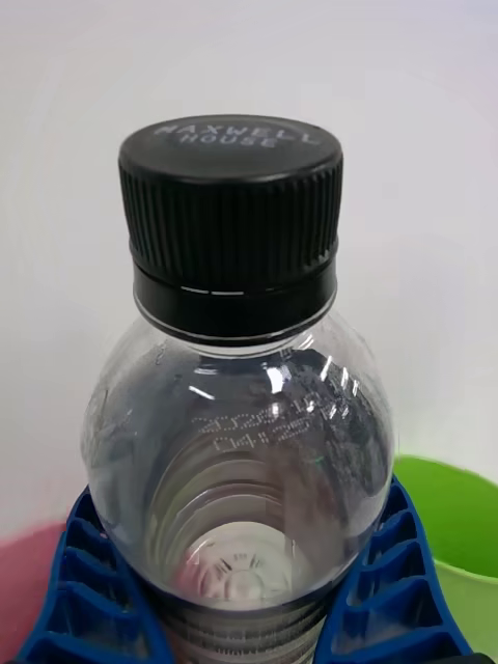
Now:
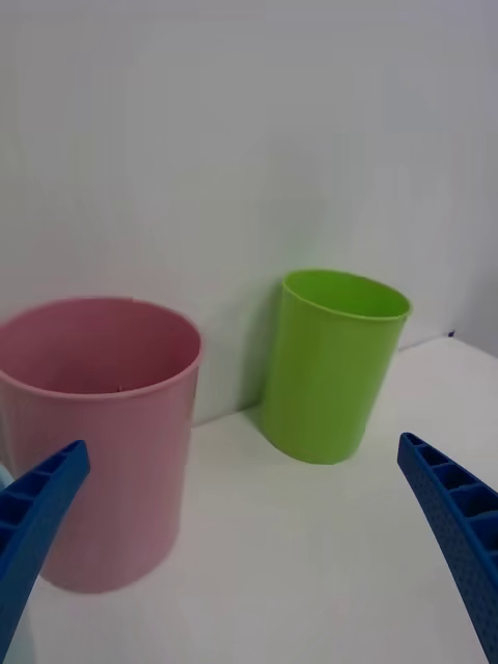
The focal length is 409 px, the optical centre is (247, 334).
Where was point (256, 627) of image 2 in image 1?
out of view
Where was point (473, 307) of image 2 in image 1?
out of view
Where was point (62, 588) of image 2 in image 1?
out of view
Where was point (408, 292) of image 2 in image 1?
out of view
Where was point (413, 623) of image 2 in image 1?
out of view
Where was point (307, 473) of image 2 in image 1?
out of view
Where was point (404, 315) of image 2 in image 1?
out of view
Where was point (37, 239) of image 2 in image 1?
[41, 446]
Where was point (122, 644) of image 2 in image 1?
out of view
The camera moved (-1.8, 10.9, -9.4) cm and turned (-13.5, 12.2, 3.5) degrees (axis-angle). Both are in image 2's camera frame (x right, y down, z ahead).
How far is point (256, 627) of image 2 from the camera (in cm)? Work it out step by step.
In image 1: out of view, so can't triangulate
Depth by eye ≈ 35.3 cm
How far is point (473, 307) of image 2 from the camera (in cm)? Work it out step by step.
In image 1: out of view, so can't triangulate
Depth by eye ≈ 99.2 cm
